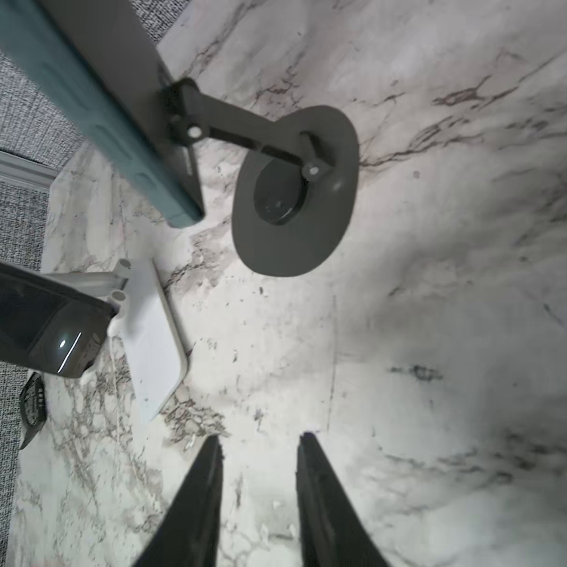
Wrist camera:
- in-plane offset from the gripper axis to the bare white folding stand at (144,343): 8.2 cm left, 6.6 cm down
